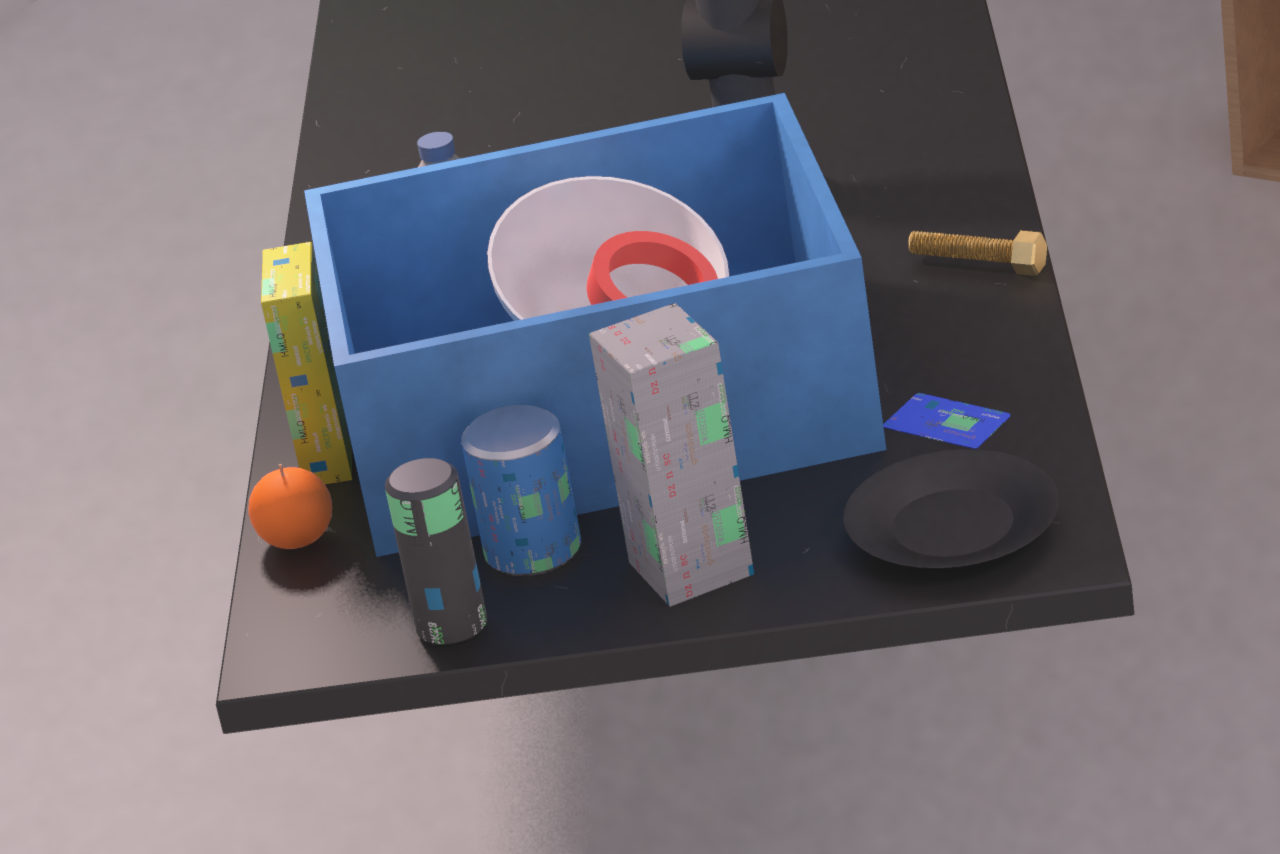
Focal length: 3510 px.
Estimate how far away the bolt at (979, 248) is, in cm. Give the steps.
Actual span ≈ 11.9 cm
Endpoints: (908, 242), (1045, 254)
Span in the image = √((1045 − 908)² + (254 − 242)²) = 138 px
Distance = focal length × actual span ÷ span in the image = 3510 × 11.9 ÷ 138 = 302.7 cm
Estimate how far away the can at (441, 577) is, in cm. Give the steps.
Actual span ≈ 14.0 cm
Endpoints: (417, 460), (455, 644)
Span in the image = √((455 − 417)² + (644 − 460)²) = 188 px
Distance = focal length × actual span ÷ span in the image = 3510 × 14.0 ÷ 188 = 261.4 cm
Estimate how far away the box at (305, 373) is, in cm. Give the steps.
Actual span ≈ 19.0 cm
Endpoints: (281, 247), (327, 483)
Span in the image = √((327 − 281)² + (483 − 247)²) = 240 px
Distance = focal length × actual span ÷ span in the image = 3510 × 19.0 ÷ 240 = 277.9 cm
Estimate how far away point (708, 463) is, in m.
2.524
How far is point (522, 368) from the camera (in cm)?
262.1
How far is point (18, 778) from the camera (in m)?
3.699
